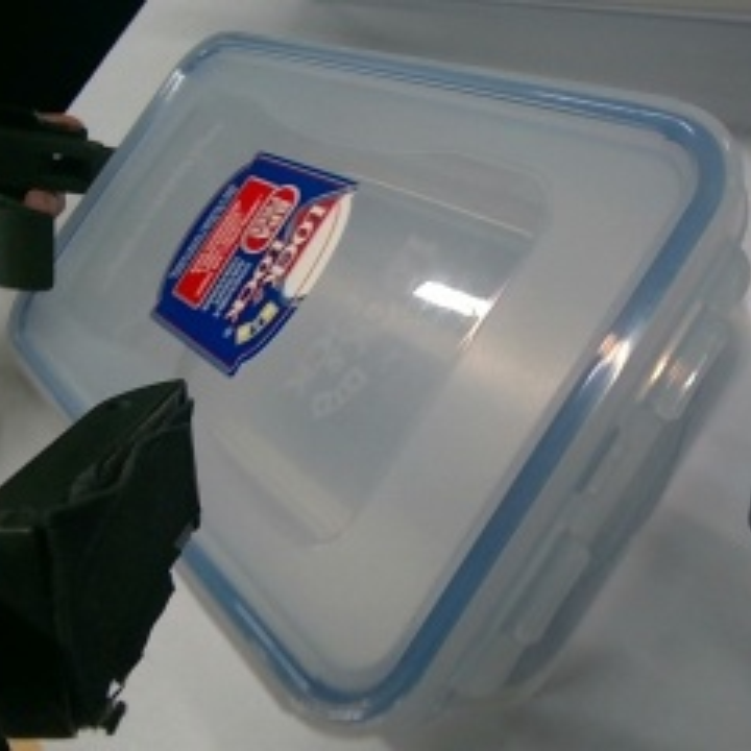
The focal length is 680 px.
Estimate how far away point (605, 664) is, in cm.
15.3
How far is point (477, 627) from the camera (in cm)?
10.7
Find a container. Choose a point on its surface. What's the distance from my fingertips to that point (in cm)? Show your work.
Where the fingertips would meet: at (468, 414), depth ≈ 11.2 cm
Container: at (411, 361), depth ≈ 12.5 cm
Forward = object depth − fingertip depth = 12.5 − 11.2 = 1.3 cm
Right of the fingertips ≈ -0.9 cm
Down from the fingertips ≈ -0.9 cm
Total distance = √(forward² + right² + down²) = √(1.3² + (-0.9)² + (-0.9)²) = 1.8 cm
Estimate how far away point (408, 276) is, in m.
0.132
